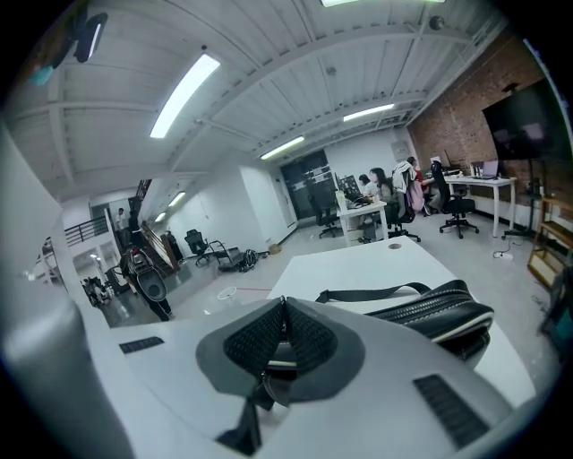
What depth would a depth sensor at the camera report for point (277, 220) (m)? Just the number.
4.11
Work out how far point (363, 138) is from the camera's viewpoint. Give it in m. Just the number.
3.40
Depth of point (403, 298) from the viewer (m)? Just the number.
0.25
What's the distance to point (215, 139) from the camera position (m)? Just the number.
2.29
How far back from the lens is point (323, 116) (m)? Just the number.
2.56
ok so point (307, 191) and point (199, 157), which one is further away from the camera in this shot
point (307, 191)
